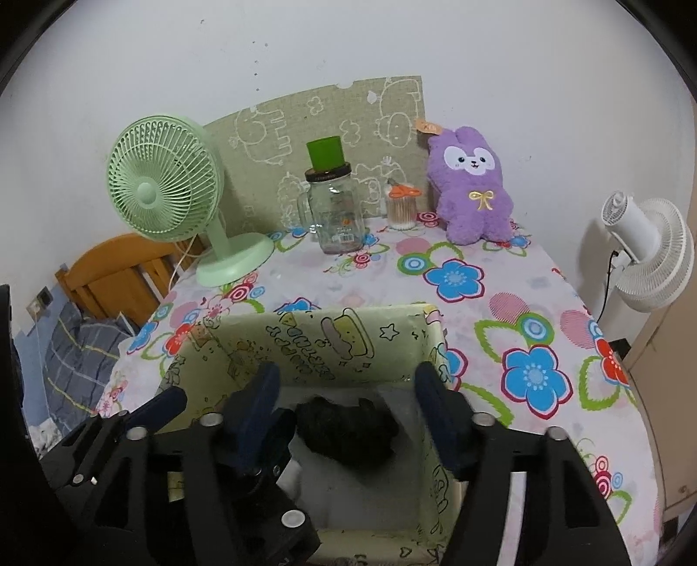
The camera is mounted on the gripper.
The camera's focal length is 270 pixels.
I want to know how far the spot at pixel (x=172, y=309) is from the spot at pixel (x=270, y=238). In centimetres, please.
24.4

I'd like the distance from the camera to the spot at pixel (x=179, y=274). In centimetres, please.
68.2

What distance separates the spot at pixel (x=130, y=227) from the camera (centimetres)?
34.3

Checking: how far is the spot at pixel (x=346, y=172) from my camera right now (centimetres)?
36.7

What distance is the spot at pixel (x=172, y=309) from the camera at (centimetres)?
41.9

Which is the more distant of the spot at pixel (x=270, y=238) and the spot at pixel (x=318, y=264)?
spot at pixel (x=270, y=238)

